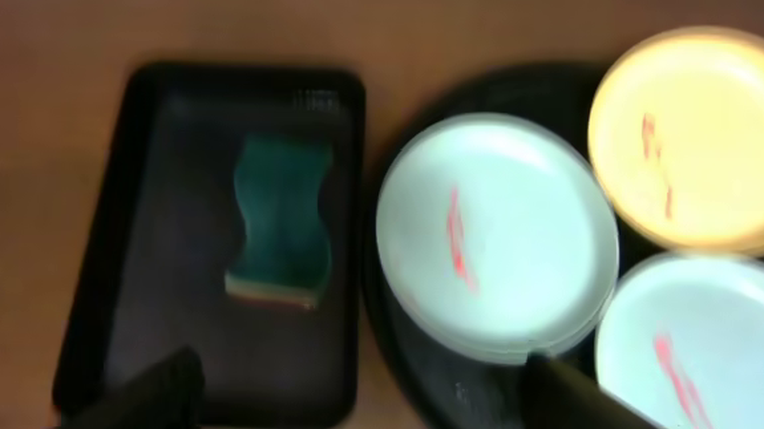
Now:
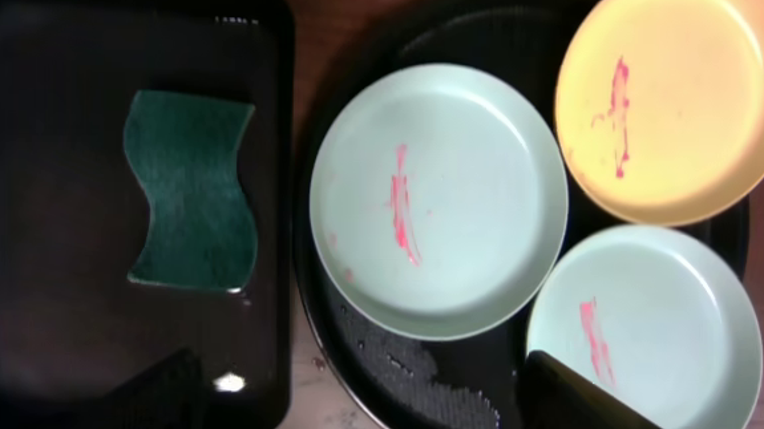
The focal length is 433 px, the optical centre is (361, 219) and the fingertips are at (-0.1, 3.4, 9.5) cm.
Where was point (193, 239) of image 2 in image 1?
[279, 251]
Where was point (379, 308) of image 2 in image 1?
[442, 329]
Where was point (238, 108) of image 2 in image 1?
[321, 151]
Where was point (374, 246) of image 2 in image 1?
[435, 274]
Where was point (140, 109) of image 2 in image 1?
[248, 154]
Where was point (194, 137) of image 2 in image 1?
[286, 173]
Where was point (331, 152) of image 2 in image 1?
[394, 190]
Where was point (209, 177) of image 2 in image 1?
[295, 203]
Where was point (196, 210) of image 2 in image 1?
[283, 228]
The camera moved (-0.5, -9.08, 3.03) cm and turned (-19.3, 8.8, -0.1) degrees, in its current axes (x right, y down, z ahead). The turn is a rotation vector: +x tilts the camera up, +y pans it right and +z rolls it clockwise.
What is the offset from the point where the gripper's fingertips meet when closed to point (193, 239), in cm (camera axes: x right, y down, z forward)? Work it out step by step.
Match in image 1: (279, 251)
Lens distortion: small
Without the rotation = (279, 251) rotated by (19.3, -8.8, 0.1) degrees = (203, 100)
Parallax in y = 100 - 239 = -139 px
Pixels from centre = 100 - 219 = -119 px
Depth = (focal length · move down - pixels from centre · move ahead) / parallax = (433 · (-9.08) - (-119) · 3.03) / (-139) = (-3931.64 - (-360.57)) / (-139) = -3571.07 / (-139) = 25.7 cm
Right of the camera = (x - centre x) · depth / focal length = (193 - 361) · 25.7 / 433 = -10.0 cm
Down from the camera = (y - centre y) · depth / focal length = (239 - 219) · 25.7 / 433 = 1.2 cm
Offset = (right, down, depth) - fingertips = (-10.0, 1.2, 25.7) - (-0.1, 3.4, 9.5) = (-9.9, -2.2, 16.2) cm
If I closed now, would that point be between the fingertips? no
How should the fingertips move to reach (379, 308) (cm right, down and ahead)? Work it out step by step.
Match in image 1: (442, 329)
Lens distortion: small
Without the rotation = (442, 329) rotated by (19.3, -8.8, 0.1) degrees = (373, 180)
Parallax in y = 180 - 308 = -128 px
Pixels from centre = 180 - 219 = -39 px
Depth = (focal length · move down - pixels from centre · move ahead) / parallax = (433 · (-9.08) - (-39) · 3.03) / (-128) = (-3931.64 - (-118.17)) / (-128) = -3813.47 / (-128) = 29.8 cm
Right of the camera = (x - centre x) · depth / focal length = (379 - 361) · 29.8 / 433 = 1.2 cm
Down from the camera = (y - centre y) · depth / focal length = (308 - 219) · 29.8 / 433 = 6.1 cm
Offset = (right, down, depth) - fingertips = (1.2, 6.1, 29.8) - (-0.1, 3.4, 9.5) = (1.3, 2.7, 20.3) cm
If I closed now, would that point be between the fingertips? no
